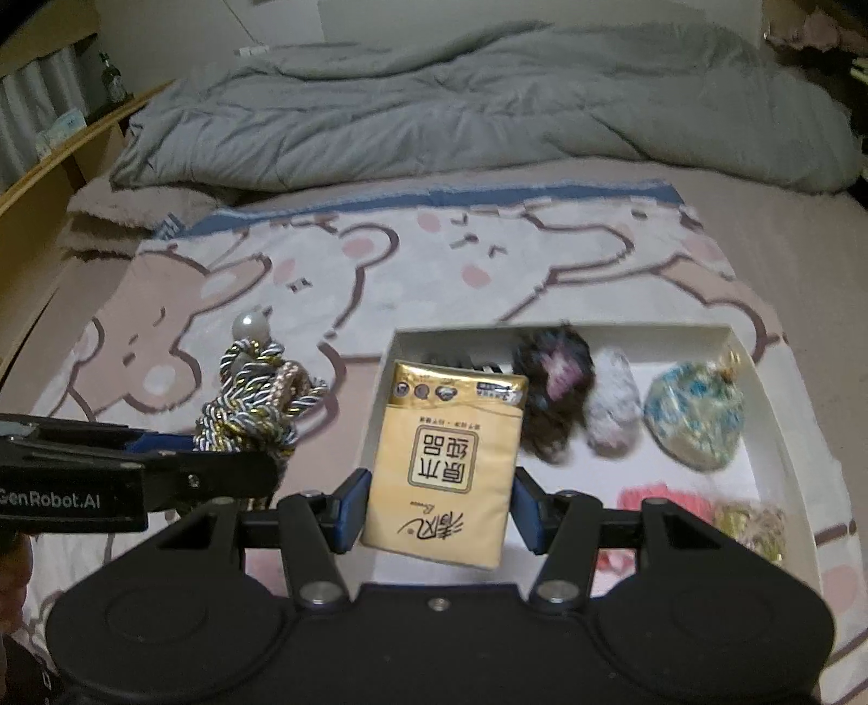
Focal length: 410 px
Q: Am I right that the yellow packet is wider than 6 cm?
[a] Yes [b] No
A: b
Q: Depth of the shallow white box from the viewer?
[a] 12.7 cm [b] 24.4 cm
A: b
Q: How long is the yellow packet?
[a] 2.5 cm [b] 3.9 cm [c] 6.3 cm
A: c
